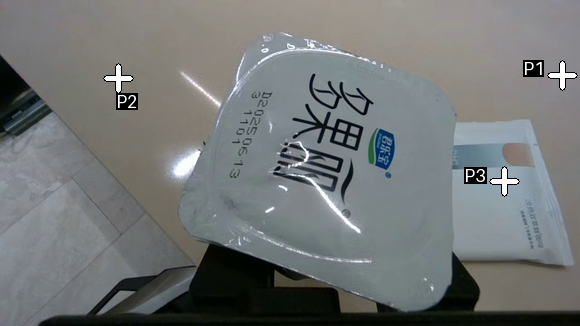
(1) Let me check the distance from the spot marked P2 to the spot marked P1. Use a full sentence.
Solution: The spot marked P2 and the spot marked P1 are 353mm apart.
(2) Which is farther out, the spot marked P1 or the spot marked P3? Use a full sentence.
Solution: Comparing the spot marked P1 with the spot marked P3, the object at greater depth is the spot marked P1.
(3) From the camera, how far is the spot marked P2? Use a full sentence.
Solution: As far as I can tell, the spot marked P2 is 236mm from the camera.
